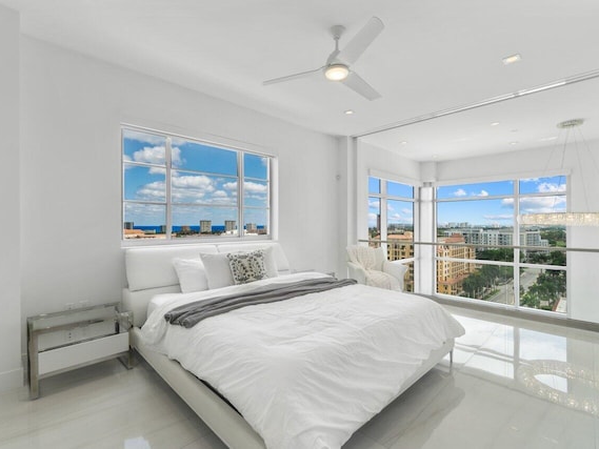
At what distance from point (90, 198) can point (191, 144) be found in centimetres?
129

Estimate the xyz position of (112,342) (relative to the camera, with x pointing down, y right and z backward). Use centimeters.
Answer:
(95, -151, -241)

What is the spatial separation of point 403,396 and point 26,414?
2.55m

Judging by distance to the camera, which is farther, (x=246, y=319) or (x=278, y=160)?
(x=278, y=160)

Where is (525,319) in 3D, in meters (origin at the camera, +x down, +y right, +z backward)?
(1.18, 2.81, -3.77)

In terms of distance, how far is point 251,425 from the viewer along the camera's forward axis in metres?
1.37

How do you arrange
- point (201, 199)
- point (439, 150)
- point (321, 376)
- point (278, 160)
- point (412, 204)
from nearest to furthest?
1. point (321, 376)
2. point (201, 199)
3. point (278, 160)
4. point (439, 150)
5. point (412, 204)

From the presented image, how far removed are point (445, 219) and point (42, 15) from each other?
25.1 ft

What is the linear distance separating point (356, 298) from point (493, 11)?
238cm

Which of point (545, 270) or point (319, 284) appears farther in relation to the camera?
point (545, 270)

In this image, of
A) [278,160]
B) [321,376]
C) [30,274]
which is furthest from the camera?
[278,160]

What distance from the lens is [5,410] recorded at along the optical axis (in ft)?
6.52

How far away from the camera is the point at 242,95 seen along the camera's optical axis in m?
3.60

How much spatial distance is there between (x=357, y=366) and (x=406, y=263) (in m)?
5.70

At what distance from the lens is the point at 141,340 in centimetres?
245

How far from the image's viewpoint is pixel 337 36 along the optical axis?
7.97 feet

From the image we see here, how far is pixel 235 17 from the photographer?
2.27m

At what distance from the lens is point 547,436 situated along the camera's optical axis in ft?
5.90

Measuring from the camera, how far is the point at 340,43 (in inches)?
101

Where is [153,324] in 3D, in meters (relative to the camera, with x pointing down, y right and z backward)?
(0.77, -1.12, -2.30)

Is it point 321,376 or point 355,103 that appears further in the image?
point 355,103

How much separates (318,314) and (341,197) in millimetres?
3388

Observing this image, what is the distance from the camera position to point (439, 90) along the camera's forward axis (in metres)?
3.47
